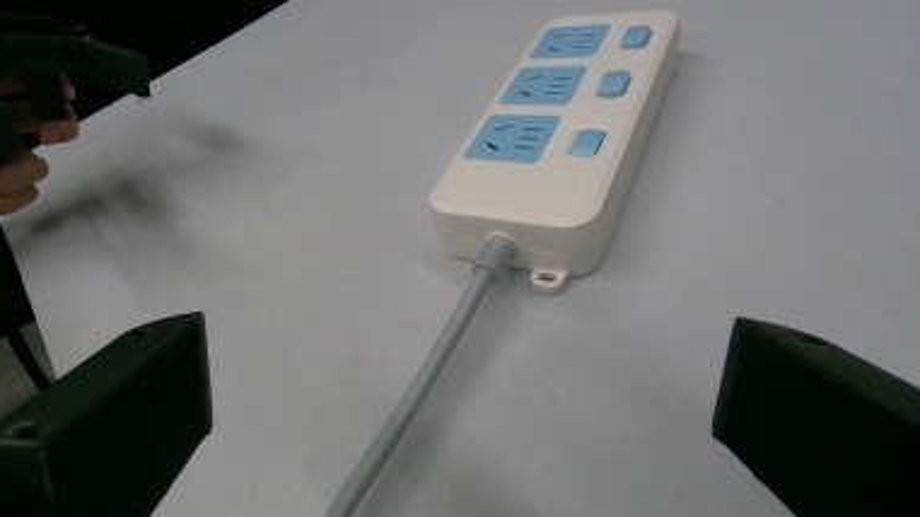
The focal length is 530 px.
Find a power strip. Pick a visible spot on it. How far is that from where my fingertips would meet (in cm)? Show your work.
Where the fingertips would meet: at (448, 320), depth ≈ 11.2 cm
Power strip: at (534, 182), depth ≈ 20.7 cm
Forward = object depth - fingertip depth = 20.7 - 11.2 = 9.5 cm
Right of the fingertips ≈ 4.2 cm
Down from the fingertips ≈ -4.9 cm
Distance = √(forward² + right² + down²) = √(9.5² + 4.2² + (-4.9)²) = 11.5 cm
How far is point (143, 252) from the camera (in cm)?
32.2
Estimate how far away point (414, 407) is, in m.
0.178
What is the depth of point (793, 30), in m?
0.268
